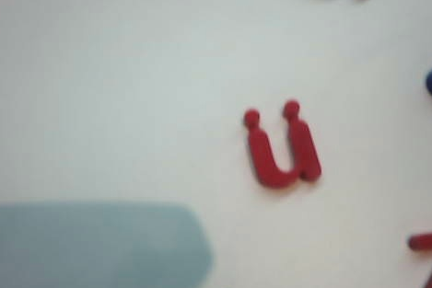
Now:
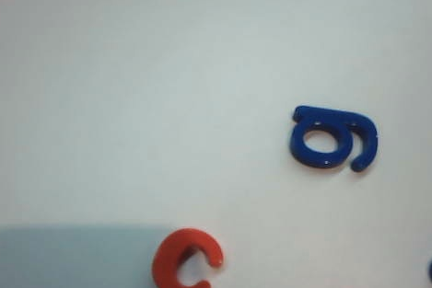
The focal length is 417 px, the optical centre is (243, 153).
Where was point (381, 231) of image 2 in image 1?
[381, 46]
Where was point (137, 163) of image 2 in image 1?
out of view
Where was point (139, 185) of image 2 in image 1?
[146, 0]
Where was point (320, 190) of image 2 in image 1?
[322, 10]
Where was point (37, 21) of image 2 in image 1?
out of view
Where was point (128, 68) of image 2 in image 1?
out of view
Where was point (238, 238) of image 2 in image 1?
[241, 50]
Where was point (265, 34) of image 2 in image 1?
out of view
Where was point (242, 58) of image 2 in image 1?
out of view
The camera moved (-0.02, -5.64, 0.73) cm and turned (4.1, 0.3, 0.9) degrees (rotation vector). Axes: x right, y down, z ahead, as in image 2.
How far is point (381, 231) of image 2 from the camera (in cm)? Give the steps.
Match in image 1: (381, 46)
Lens distortion: small
With the camera's turn undone = (381, 46) rotated by (-4.1, -0.3, -0.9) degrees = (375, 75)
Parallax in y = 75 - 231 = -156 px
Pixels from centre = 75 - 153 = -78 px
Depth = (focal length * move down - pixels from centre * move ahead) / parallax = (417 * (-5.64) - (-78) * 0.73) / (-156) = (-2351.88 - (-56.94)) / (-156) = -2294.94 / (-156) = 14.7 cm
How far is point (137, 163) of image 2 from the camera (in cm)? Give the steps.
Match in image 1: out of view, so can't triangulate
Estimated depth ≈ 15.4 cm
